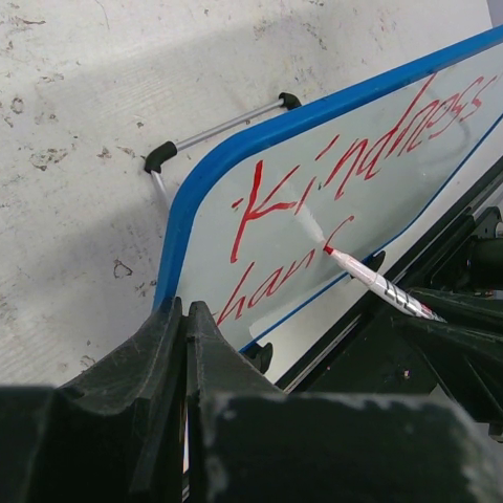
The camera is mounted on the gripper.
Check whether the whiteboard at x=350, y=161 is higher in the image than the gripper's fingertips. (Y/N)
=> Y.
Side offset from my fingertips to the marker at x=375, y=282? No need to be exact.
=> Right: 10 cm.
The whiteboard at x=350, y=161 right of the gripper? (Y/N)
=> Y.
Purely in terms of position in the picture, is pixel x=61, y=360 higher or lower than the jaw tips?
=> Lower.
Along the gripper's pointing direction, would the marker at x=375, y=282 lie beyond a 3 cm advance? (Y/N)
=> Y.
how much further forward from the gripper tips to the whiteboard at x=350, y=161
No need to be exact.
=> Approx. 5 cm.
